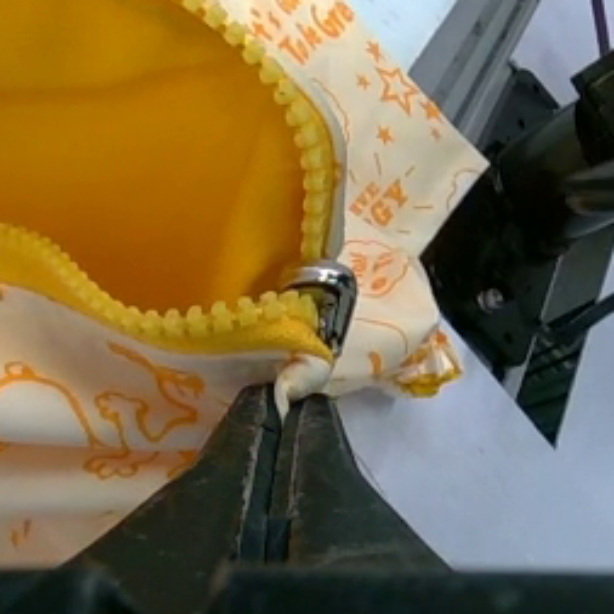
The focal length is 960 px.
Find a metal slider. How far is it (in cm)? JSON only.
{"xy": [323, 277], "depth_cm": 14.0}
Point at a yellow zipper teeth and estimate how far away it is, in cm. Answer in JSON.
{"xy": [200, 321], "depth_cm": 13.7}
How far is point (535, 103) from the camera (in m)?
0.56
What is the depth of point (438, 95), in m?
0.51
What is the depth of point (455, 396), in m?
0.42
